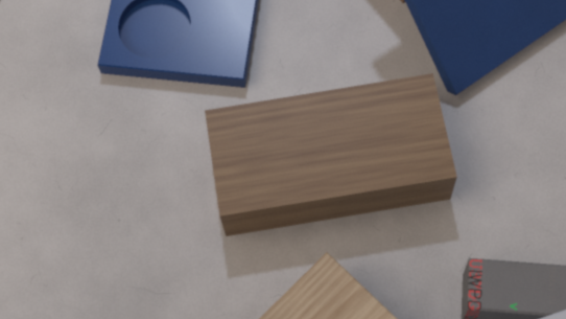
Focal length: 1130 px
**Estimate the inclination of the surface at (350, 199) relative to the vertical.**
1 deg

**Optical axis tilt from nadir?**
21 deg

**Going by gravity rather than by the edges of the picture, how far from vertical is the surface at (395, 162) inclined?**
90 deg

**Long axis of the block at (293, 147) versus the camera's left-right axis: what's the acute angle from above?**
9 deg

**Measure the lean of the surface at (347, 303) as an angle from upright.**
90 deg

